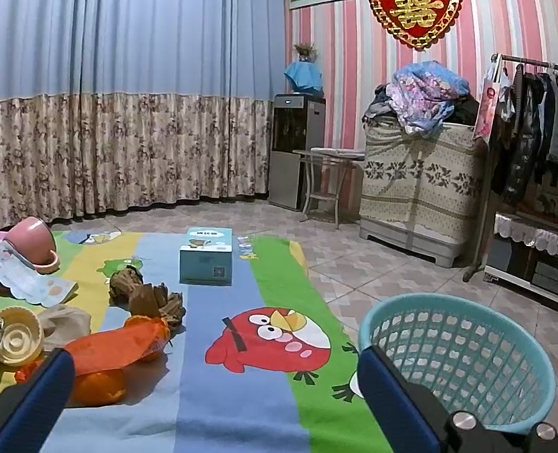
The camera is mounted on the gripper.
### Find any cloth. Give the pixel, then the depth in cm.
(236, 417), 22.5 centimeters

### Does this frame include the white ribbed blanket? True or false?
False

